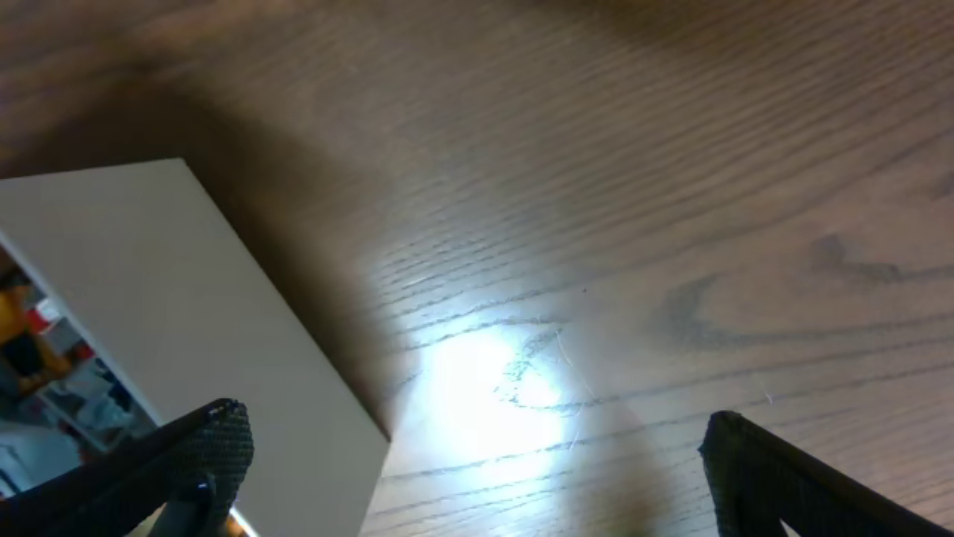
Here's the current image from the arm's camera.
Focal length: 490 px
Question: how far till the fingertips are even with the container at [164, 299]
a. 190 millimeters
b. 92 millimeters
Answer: b

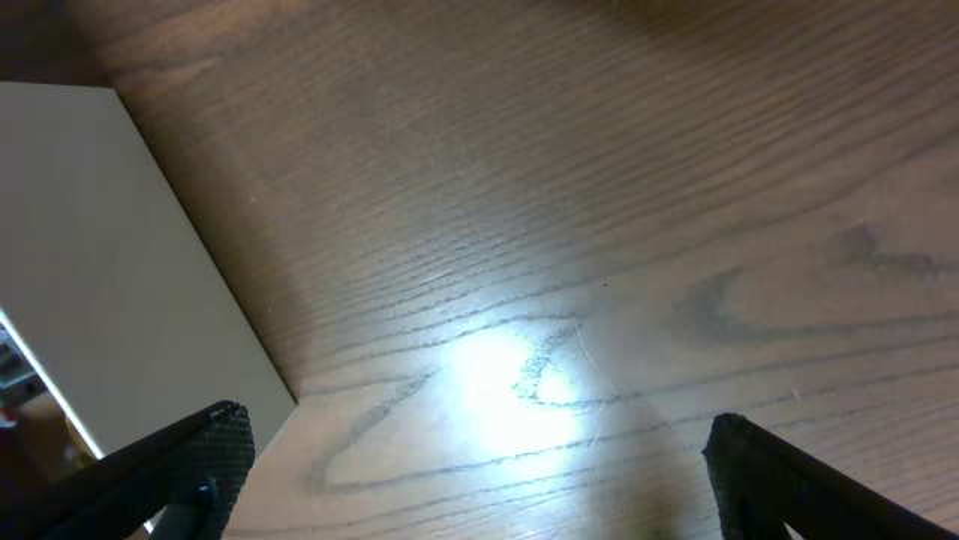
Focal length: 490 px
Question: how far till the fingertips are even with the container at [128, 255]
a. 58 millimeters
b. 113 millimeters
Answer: b

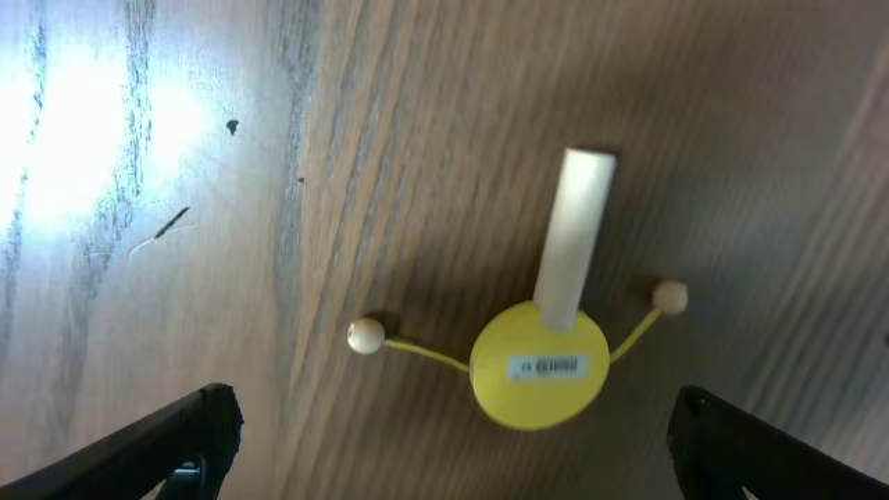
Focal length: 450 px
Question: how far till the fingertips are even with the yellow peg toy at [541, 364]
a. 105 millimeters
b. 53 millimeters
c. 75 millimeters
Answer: b

